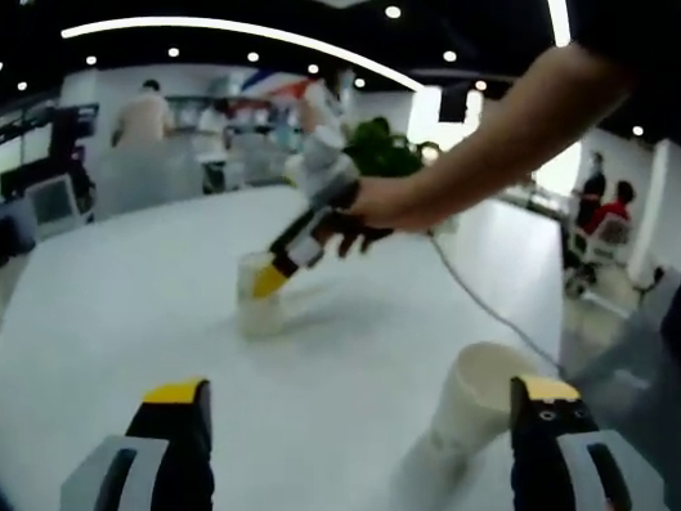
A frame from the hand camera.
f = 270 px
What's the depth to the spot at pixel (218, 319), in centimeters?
The camera is 35.3 centimeters from the spot at pixel (218, 319).
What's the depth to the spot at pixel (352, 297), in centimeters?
The camera is 44.0 centimeters from the spot at pixel (352, 297).
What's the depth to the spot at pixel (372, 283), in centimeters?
The camera is 48.7 centimeters from the spot at pixel (372, 283).
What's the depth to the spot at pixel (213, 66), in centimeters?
The camera is 377.4 centimeters from the spot at pixel (213, 66).
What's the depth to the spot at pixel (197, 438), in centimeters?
The camera is 6.5 centimeters from the spot at pixel (197, 438).
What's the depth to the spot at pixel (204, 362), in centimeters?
The camera is 27.9 centimeters from the spot at pixel (204, 362).
